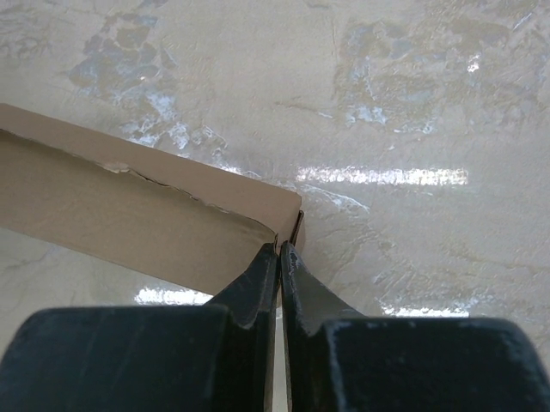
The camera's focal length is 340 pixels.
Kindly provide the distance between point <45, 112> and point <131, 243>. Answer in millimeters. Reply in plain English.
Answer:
Point <45, 112> and point <131, 243> are 202 millimeters apart.
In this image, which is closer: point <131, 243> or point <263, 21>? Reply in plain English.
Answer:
Weighing point <131, 243> against point <263, 21> for camera distance, the nearer is point <131, 243>.
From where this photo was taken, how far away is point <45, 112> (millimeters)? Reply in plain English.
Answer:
Seen from the camera, point <45, 112> lies at a depth of 288 millimeters.
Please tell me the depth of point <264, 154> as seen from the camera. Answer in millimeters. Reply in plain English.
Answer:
Judging by eye, point <264, 154> is 256 millimeters from the camera.
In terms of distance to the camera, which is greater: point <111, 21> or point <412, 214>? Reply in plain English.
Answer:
Of point <111, 21> and point <412, 214>, the camera is farther from point <111, 21>.
